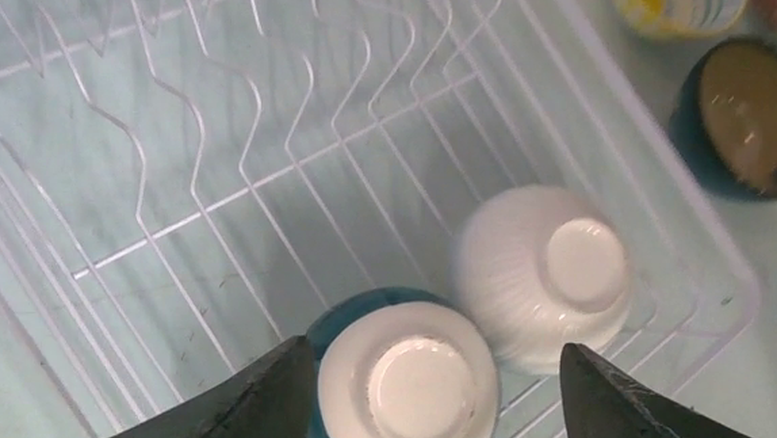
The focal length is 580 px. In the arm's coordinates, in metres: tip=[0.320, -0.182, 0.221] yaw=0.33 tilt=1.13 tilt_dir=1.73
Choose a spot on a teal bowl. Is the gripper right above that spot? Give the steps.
Teal bowl: pixel (402, 393)
Going straight down, the gripper lands at: (341, 383)
Offset right in the picture: about 0.027 m
Offset up in the picture: about -0.005 m
Picture right, in the arm's axes = (cos(yaw), sin(yaw)) = (cos(0.33), sin(0.33)) = (0.946, 0.324)
Picture up, in the arm's axes = (-sin(yaw), cos(yaw)) = (-0.324, 0.946)
Move = offset right * picture right + offset up * picture up = 0.027 * (0.946, 0.324) + (-0.005) * (-0.324, 0.946) = (0.027, 0.004) m
New position = tip + move = (0.320, -0.182) + (0.027, 0.004) = (0.347, -0.178) m
Distance to move = sqrt(0.027^2 + 0.004^2) = 0.027 m
Lined up (within 0.02 m)? 0.027 >= 0.02, so no
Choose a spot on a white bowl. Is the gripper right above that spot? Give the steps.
White bowl: pixel (546, 274)
Going straight down, the gripper lands at: (341, 383)
Offset right in the picture: about 0.105 m
Offset up in the picture: about 0.057 m
Picture right, in the arm's axes = (cos(yaw), sin(yaw)) = (cos(0.33), sin(0.33)) = (0.946, 0.324)
Picture up, in the arm's axes = (-sin(yaw), cos(yaw)) = (-0.324, 0.946)
Move = offset right * picture right + offset up * picture up = 0.105 * (0.946, 0.324) + 0.057 * (-0.324, 0.946) = (0.081, 0.088) m
New position = tip + move = (0.320, -0.182) + (0.081, 0.088) = (0.401, -0.094) m
Distance to move = sqrt(0.081^2 + 0.088^2) = 0.120 m
Lined up (within 0.02 m)? 0.120 >= 0.02, so no
